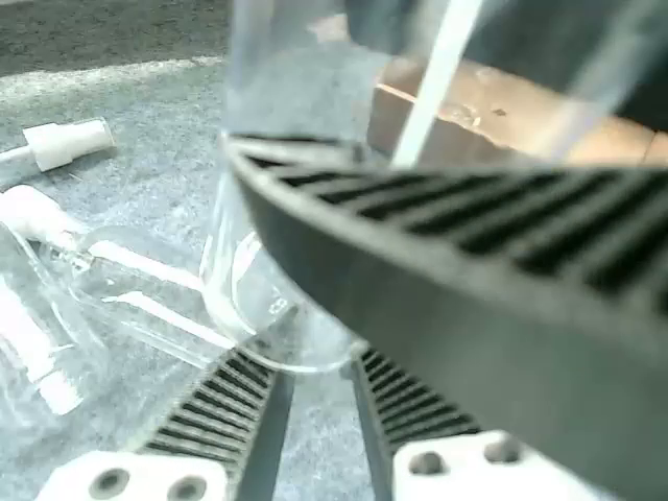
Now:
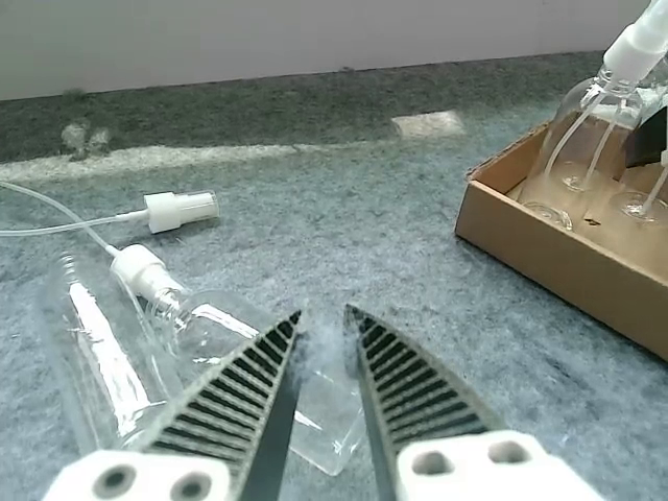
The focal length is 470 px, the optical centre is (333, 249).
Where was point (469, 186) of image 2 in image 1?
[375, 89]
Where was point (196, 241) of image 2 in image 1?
[93, 175]
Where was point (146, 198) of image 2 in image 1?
[25, 133]
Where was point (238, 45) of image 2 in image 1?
out of view
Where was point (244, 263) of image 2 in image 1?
[149, 194]
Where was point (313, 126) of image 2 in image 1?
[212, 35]
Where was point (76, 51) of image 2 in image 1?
out of view
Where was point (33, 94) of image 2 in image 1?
out of view
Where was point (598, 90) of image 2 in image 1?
out of view
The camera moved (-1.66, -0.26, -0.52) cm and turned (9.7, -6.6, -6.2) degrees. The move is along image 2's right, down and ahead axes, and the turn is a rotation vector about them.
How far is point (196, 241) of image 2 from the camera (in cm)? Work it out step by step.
Same point in image 1: (93, 175)
Lens distortion: small
Corrected for the turn = (93, 175) rotated by (-9.7, 6.6, 6.2) degrees = (165, 236)
Disparity in x = 165 - 196 = -31 px
Pixels from centre = 165 - 333 = -168 px
Depth = (focal length * move right - pixels from centre * move ahead) / disparity = (470 * (-1.66) - (-168) * (-0.52)) / (-31) = (-780.2 - 87.36) / (-31) = -867.56 / (-31) = 28.0 cm
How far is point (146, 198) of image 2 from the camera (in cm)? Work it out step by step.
Same point in image 1: (25, 133)
Lens distortion: small
Corrected for the turn = (25, 133) rotated by (-9.7, 6.6, 6.2) degrees = (114, 193)
Disparity in x = 114 - 146 = -32 px
Pixels from centre = 114 - 333 = -219 px
Depth = (focal length * move right - pixels from centre * move ahead) / disparity = (470 * (-1.66) - (-219) * (-0.52)) / (-32) = (-780.2 - 113.88) / (-32) = -894.08 / (-32) = 27.9 cm
